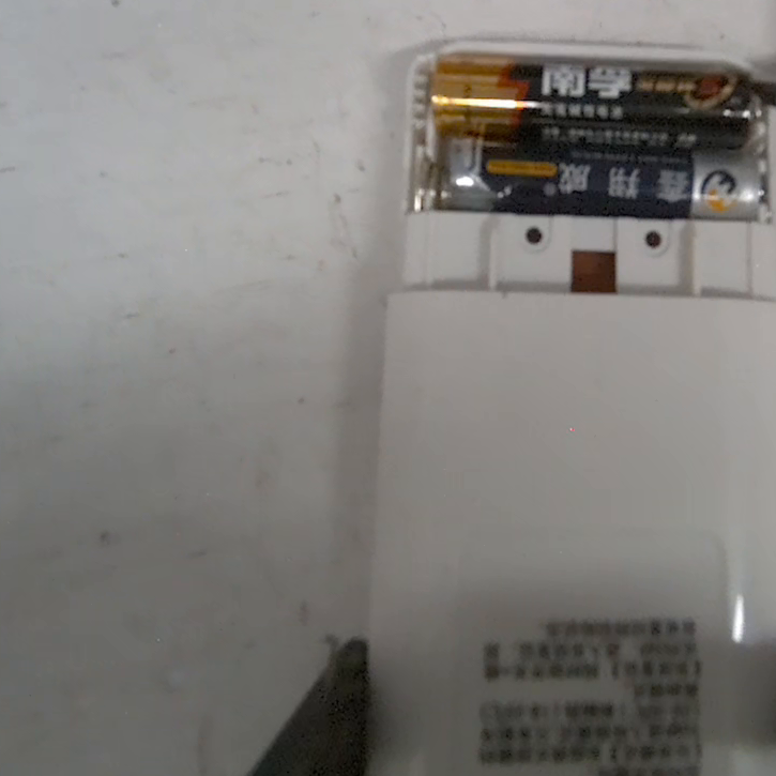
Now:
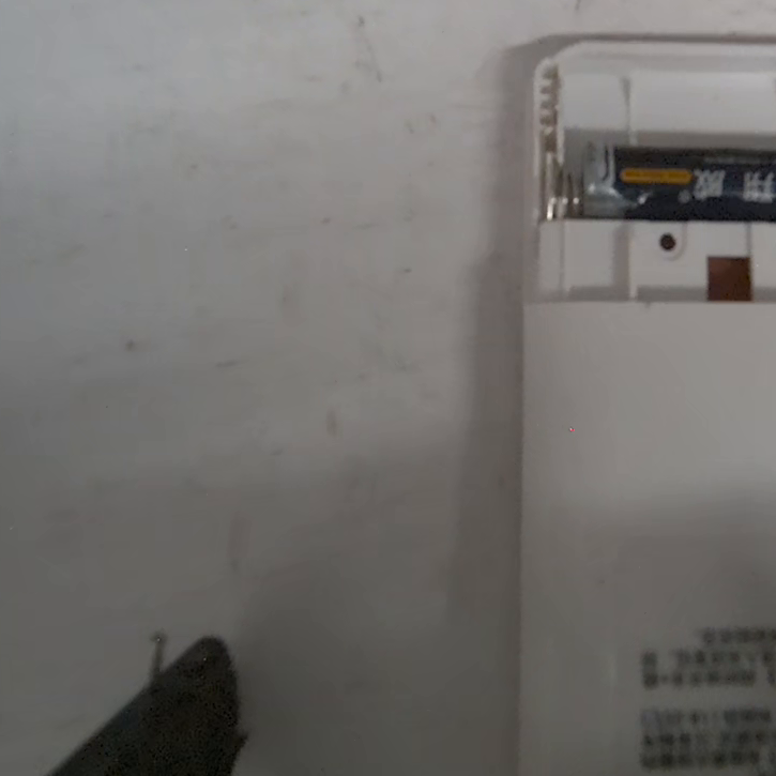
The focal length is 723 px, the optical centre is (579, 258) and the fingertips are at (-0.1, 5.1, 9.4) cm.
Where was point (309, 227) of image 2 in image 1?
[284, 407]
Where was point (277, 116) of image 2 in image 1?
[255, 296]
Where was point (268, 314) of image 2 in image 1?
[242, 498]
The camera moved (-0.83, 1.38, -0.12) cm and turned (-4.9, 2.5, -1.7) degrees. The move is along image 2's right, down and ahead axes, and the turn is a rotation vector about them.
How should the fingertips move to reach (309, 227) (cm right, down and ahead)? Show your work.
Match in image 1: (284, 407)
Lens distortion: small, but non-square pixels can throw off triangulation
Depth by eye ≈ 10.3 cm
Right of the camera = (x - centre x) × depth / focal length = (309 - 579) × 10.3 / 723 = -3.8 cm
Down from the camera = (y - centre y) × depth / focal length = (227 - 258) × 10.3 / 723 = -0.4 cm
Offset = (right, down, depth) - fingertips = (-3.8, -0.4, 10.3) - (-0.1, 5.1, 9.4) = (-3.7, -5.5, 0.9) cm
Between the fingers? no
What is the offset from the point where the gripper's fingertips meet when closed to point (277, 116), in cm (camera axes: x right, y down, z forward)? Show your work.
Match in image 1: (255, 296)
Lens distortion: small, but non-square pixels can throw off triangulation
Depth by eye ≈ 10.3 cm
Right of the camera = (x - centre x) × depth / focal length = (277 - 579) × 10.3 / 723 = -4.3 cm
Down from the camera = (y - centre y) × depth / focal length = (116 - 258) × 10.3 / 723 = -2.0 cm
Offset = (right, down, depth) - fingertips = (-4.3, -2.0, 10.3) - (-0.1, 5.1, 9.4) = (-4.2, -7.1, 0.9) cm
Between the fingers? no
